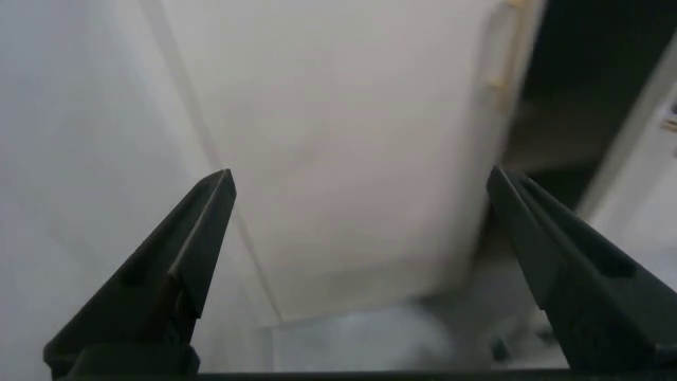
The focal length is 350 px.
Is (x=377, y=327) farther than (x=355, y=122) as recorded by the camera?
Yes

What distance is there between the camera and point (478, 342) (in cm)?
77.2

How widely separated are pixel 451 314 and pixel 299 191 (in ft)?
1.705

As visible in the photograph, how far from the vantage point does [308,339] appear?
797 millimetres

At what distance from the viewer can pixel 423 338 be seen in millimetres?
786

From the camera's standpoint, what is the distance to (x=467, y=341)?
2.544 ft

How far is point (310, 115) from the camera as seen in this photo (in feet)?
1.484

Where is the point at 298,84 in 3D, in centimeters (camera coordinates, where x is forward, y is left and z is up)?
(42.7, 4.9, 13.8)

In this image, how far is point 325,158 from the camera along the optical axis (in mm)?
501

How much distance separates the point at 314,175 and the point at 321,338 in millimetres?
456

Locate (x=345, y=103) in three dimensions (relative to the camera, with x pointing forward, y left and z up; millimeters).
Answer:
(447, -9, 120)

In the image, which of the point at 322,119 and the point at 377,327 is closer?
the point at 322,119

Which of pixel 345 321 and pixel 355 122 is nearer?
pixel 355 122

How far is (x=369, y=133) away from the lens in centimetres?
48.6

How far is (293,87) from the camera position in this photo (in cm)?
42.7

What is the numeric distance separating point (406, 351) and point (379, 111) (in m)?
0.562

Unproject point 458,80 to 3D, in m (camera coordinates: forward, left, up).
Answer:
(0.453, -0.158, 0.151)

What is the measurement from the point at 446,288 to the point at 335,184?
478 mm

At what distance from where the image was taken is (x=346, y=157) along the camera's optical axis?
50.6 centimetres

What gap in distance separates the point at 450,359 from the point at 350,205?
44.3cm

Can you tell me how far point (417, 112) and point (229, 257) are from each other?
15.30 inches
